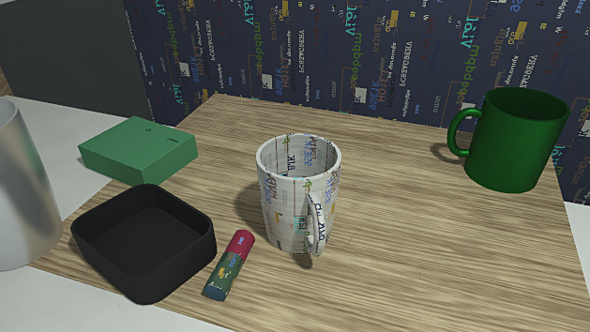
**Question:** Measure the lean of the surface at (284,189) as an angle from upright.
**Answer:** About 1°

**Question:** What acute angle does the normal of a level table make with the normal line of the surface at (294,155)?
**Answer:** About 89°

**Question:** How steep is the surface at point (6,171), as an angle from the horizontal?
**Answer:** About 89°

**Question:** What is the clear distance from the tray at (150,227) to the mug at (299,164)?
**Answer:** About 1.9 inches

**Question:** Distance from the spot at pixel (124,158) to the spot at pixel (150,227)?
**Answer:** About 4.0 inches

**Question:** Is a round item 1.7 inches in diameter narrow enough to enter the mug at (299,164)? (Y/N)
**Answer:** Y

